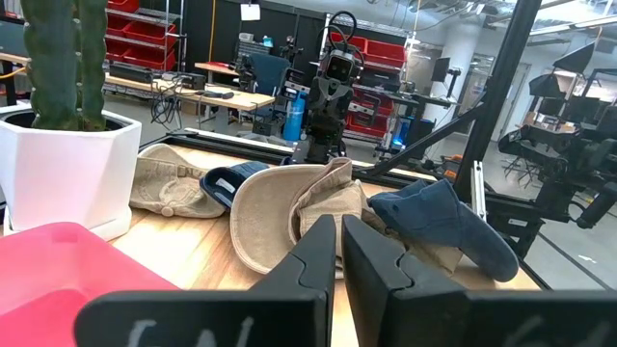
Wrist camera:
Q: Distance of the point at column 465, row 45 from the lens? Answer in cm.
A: The camera is 448.1cm from the point at column 465, row 45.
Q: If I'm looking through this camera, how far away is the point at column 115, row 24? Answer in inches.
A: The camera is 178.8in from the point at column 115, row 24.
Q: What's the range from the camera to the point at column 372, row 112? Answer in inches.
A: Looks like 184.3in.
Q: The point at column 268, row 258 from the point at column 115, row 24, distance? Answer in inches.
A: 218.6in
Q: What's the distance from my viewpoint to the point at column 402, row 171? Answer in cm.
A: 86.4cm.
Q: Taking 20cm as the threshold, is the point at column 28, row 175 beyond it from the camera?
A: yes
